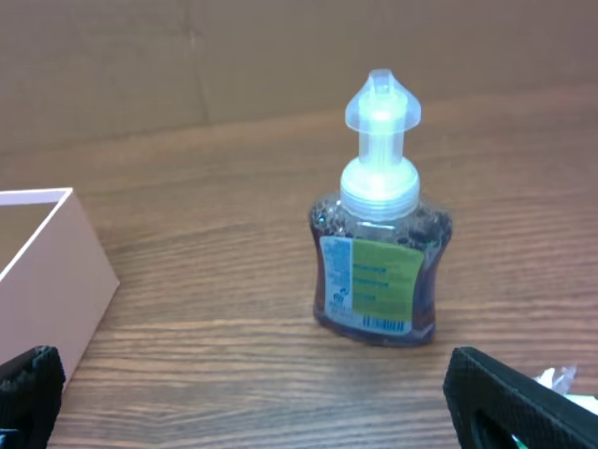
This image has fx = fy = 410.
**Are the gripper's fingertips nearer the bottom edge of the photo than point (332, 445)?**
No

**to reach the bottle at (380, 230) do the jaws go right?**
Yes

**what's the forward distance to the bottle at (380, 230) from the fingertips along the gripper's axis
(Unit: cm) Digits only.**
12.9

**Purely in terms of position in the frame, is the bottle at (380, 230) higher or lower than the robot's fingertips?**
Higher

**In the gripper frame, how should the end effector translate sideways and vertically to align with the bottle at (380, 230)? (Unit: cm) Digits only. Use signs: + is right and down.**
[7.2, 2.5]

